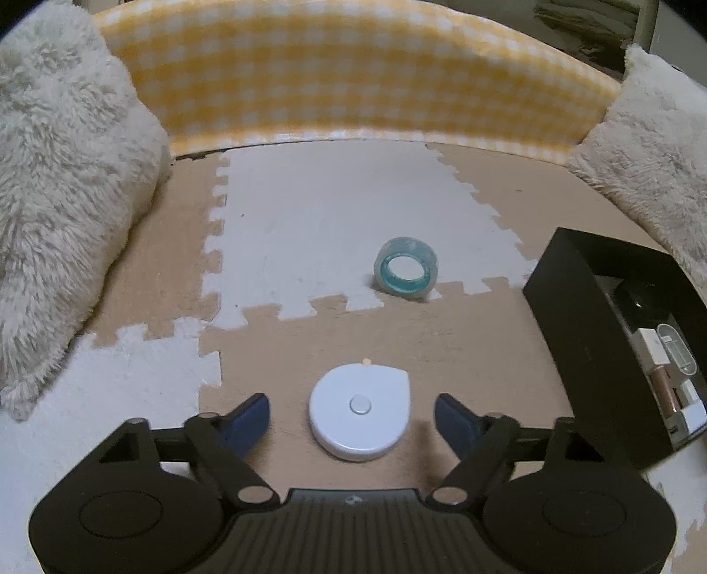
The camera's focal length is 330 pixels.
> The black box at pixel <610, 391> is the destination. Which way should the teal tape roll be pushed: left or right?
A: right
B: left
A
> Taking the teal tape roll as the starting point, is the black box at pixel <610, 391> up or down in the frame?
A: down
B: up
A
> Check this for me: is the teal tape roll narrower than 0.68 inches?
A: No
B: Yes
A
